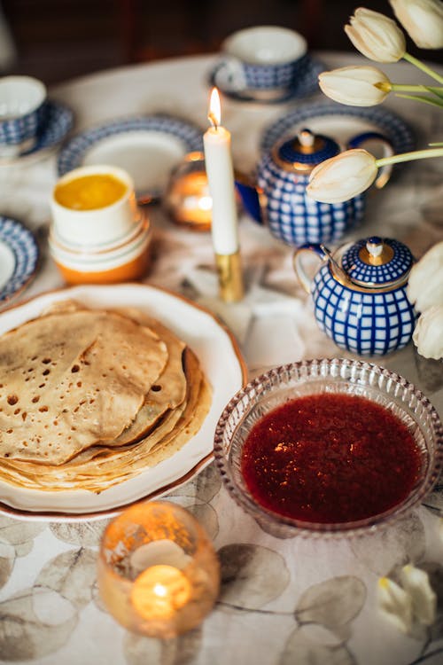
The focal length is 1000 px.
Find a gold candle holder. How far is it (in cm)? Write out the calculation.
Location: (158, 570)
Opposite edges: (142, 504), (174, 636)
Span in pixels = sqrt((174 - 142)**2 + (636 - 504)**2) = 136 px
True span ~ 10.3 cm
Distance = focal length * true span / span in pixels = 1000 * 10.3 / 136 = 75.7 cm
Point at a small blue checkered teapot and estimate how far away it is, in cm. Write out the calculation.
Location: (292, 183)
Opposite edges: (250, 214), (392, 150)
Span in pixels = sqrt((392 - 250)**2 + (214 - 150)**2) = 156 px
True span ~ 15.6 cm
Distance = focal length * true span / span in pixels = 1000 * 15.6 / 156 = 100.0 cm
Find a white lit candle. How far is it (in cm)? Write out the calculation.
Location: (222, 203)
Opposite edges: (213, 88), (231, 301)
Span in pixels = sqrt((231 - 213)**2 + (301 - 88)**2) = 214 px
True span ~ 20.3 cm
Distance = focal length * true span / span in pixels = 1000 * 20.3 / 214 = 94.9 cm
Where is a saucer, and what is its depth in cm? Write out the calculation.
Location: (340, 125)
Opposite edges: (269, 125), (409, 127)
Span in pixels = sqrt((409 - 269)**2 + (127 - 125)**2) = 140 px
True span ~ 16.6 cm
Distance = focal length * true span / span in pixels = 1000 * 16.6 / 140 = 118.6 cm
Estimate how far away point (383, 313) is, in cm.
89.2
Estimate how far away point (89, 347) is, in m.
0.912
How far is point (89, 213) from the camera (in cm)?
98.3
